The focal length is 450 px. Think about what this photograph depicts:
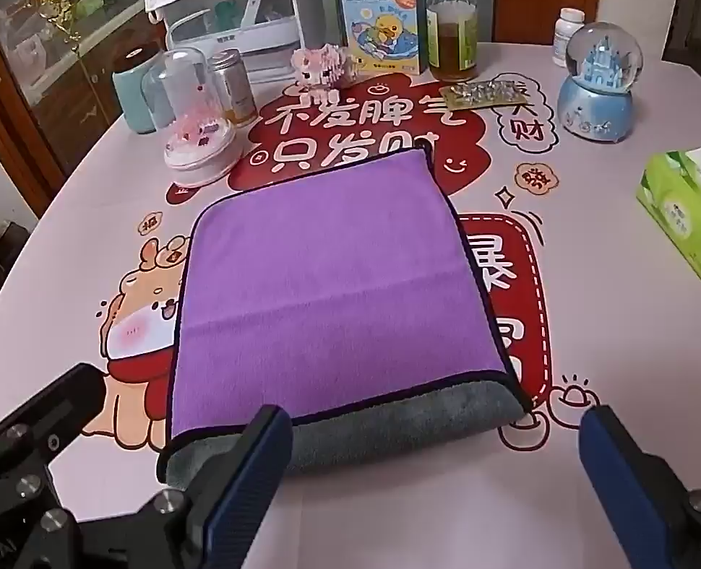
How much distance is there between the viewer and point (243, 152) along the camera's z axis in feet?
1.897

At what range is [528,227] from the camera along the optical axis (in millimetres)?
415

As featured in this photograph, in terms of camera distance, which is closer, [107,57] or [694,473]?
[694,473]

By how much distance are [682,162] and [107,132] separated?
93.1 cm

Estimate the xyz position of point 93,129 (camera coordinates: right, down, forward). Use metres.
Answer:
(-0.971, -0.554, 1.358)

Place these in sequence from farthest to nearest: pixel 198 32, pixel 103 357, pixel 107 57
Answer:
pixel 107 57 > pixel 198 32 > pixel 103 357

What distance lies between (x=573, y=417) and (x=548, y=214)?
0.722ft

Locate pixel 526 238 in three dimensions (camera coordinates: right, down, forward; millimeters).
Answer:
(171, -46, 407)

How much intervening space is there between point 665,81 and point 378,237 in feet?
2.046

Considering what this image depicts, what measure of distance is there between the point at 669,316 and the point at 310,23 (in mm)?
663

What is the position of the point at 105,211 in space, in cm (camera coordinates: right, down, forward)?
(-36.3, -10.5, 57.1)

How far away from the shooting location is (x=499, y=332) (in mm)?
347

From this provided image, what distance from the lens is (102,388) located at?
14.1 cm

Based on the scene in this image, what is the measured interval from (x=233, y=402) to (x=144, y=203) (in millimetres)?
348

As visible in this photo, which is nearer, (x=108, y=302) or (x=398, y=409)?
(x=398, y=409)

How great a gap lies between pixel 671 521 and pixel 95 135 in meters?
1.750

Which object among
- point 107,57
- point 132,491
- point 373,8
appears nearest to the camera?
point 132,491

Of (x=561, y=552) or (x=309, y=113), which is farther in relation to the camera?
(x=309, y=113)

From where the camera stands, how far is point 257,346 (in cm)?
38.2

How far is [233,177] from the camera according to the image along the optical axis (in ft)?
1.796

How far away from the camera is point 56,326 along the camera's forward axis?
45.5 cm

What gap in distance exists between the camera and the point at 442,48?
571 mm

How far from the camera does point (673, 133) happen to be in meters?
0.481
